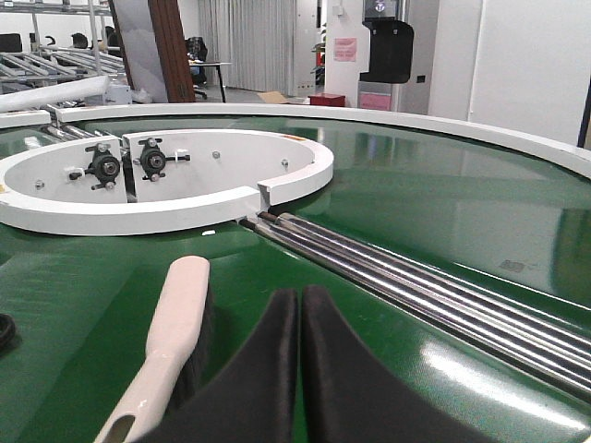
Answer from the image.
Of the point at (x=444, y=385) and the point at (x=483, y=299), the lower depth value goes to the point at (x=444, y=385).
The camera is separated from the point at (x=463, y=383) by 35.9 cm.
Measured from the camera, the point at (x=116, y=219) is 60.9 cm away.
